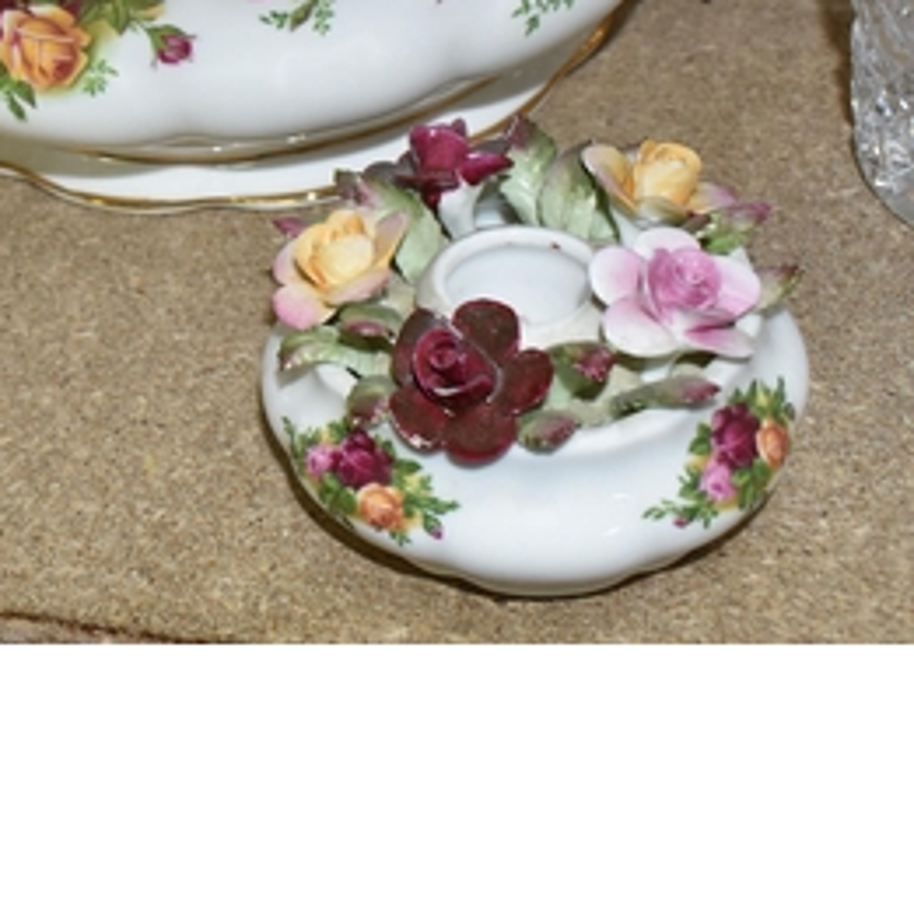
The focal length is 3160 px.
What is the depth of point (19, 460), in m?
0.678
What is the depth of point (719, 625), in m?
0.614
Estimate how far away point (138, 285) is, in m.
0.718
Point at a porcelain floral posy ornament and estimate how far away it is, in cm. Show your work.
Pixel: (530, 358)
Edges: (271, 337), (803, 379)
Size in pixels = sqrt((803 - 271)**2 + (379 - 337)**2) = 534 px
Real size ~ 10.2 cm
Depth = focal length * real size / size in pixels = 3160 * 10.2 / 534 = 60.4 cm
